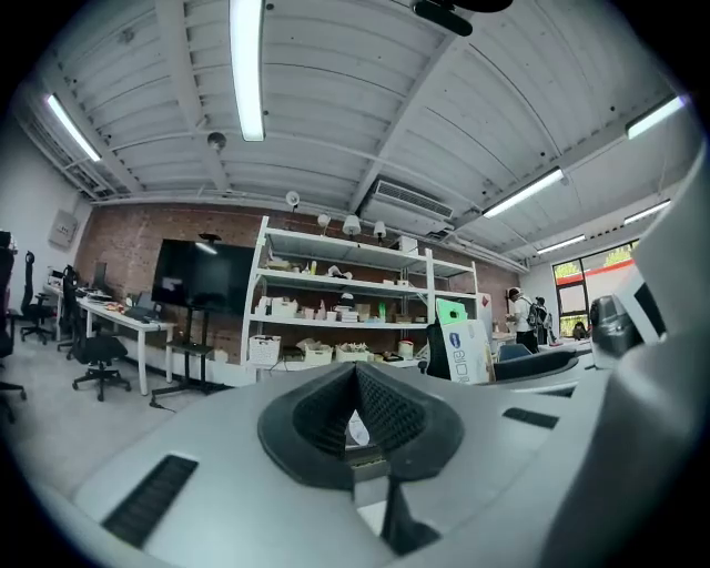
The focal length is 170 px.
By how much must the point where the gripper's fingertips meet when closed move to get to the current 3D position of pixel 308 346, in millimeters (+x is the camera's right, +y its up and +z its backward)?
(-423, -546, -1339)

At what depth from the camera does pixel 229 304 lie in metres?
1.421

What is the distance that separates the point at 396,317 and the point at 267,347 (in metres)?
1.376

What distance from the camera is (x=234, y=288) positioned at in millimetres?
1459

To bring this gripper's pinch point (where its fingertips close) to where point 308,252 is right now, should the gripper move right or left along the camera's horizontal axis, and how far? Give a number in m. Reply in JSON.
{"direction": "left", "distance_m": 0.569}

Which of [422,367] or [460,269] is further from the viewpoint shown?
[460,269]

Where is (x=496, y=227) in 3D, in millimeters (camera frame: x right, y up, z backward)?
(2846, 1072, -2687)

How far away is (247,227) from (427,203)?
247.9 cm

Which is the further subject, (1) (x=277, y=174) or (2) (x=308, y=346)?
(1) (x=277, y=174)

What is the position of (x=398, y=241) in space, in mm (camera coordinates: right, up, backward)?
(570, 516, -2083)

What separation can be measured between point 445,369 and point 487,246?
142.51 inches

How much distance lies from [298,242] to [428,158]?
1.774 metres

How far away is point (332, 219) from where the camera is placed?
2.447 m

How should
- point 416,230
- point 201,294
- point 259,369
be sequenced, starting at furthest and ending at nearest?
point 416,230 > point 259,369 > point 201,294

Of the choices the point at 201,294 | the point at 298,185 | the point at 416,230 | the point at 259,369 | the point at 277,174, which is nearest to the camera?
the point at 201,294

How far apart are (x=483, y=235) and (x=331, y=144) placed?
348.4 cm

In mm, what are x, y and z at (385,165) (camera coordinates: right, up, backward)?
(379, 1410, -1791)

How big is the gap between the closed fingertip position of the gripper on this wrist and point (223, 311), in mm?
1842

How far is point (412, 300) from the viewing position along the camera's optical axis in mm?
2500

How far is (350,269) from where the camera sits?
7.571 ft

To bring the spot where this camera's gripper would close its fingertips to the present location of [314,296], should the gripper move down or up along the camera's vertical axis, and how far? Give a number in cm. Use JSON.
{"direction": "down", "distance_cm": 14.2}

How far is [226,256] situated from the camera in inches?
58.02

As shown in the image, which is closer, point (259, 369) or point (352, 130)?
point (352, 130)

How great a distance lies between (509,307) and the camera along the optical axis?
3476 millimetres

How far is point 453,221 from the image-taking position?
2737 millimetres

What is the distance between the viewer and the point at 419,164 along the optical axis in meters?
1.715

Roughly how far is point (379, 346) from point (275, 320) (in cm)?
142.7
